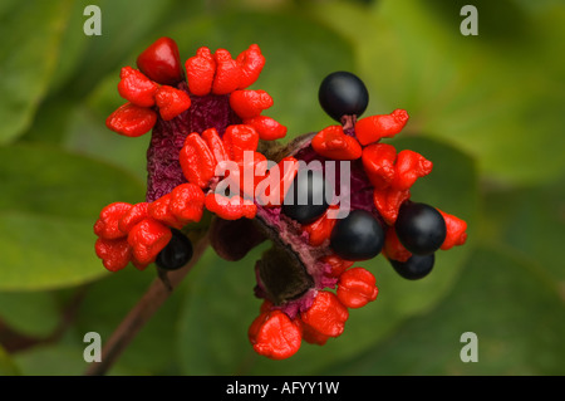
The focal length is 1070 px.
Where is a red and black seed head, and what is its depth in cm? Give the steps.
Position in the image: (278, 194)
Endpoints: (112, 113), (428, 272)
Size in the image = sqrt((428 - 112)**2 + (272 - 113)**2) = 354 px
Actual size ~ 4.9 cm
Depth = focal length * actual size / size in the image = 1070 * 4.9 / 354 = 14.8 cm
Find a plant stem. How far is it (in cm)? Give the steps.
Position in the image: (143, 313)
Endpoints: (89, 375), (207, 235)
Size in the image = sqrt((207 - 89)**2 + (375 - 235)**2) = 183 px
Actual size ~ 2.9 cm
Depth = focal length * actual size / size in the image = 1070 * 2.9 / 183 = 17.0 cm
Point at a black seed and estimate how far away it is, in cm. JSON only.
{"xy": [357, 236], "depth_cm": 14.3}
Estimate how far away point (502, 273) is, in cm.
23.1
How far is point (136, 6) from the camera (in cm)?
25.2
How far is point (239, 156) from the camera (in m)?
0.145
